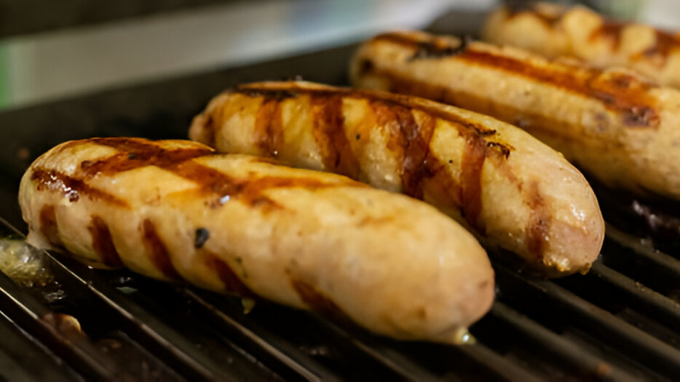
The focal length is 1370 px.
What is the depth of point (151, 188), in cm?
32.2
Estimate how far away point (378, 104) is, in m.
0.353
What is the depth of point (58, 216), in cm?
32.8
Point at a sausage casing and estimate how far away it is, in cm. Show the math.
Location: (261, 234)
Opposite edges: (22, 177), (493, 287)
Span in pixels = sqrt((493 - 22)^2 + (287 - 177)^2) = 484 px
True span: about 11.0 cm
Depth = focal length * true span / span in pixels = 1370 * 11.0 / 484 = 31.1 cm
